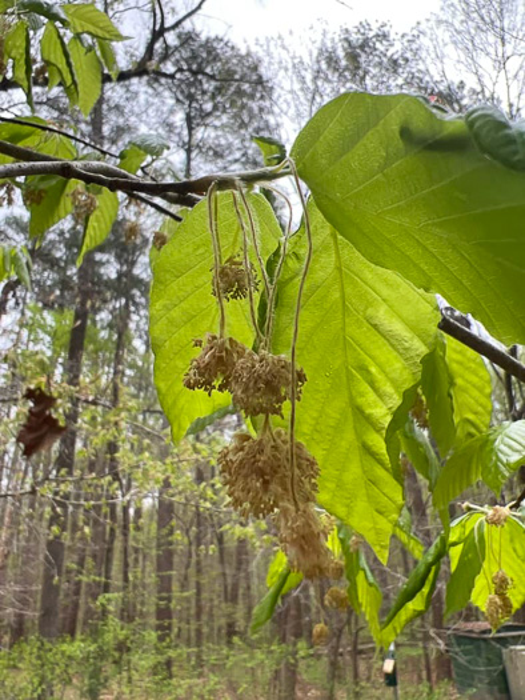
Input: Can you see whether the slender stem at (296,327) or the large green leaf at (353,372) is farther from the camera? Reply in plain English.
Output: For the slender stem at (296,327) versus the large green leaf at (353,372), the deeper object is the large green leaf.
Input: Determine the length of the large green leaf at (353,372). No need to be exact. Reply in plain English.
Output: The physical length of the large green leaf at (353,372) comes to roughly 0.07 metres.
